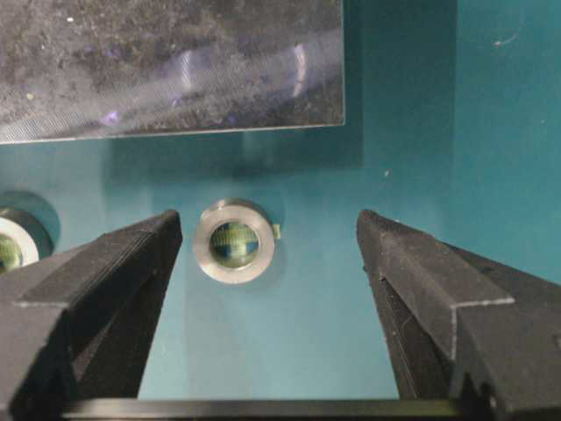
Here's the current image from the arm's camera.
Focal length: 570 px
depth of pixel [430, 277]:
3.9 inches
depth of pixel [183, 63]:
5.6 inches
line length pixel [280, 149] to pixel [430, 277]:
3.4 inches
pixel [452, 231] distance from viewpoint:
7.2 inches
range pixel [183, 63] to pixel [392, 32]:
2.5 inches
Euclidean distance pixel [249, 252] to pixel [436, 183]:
2.5 inches
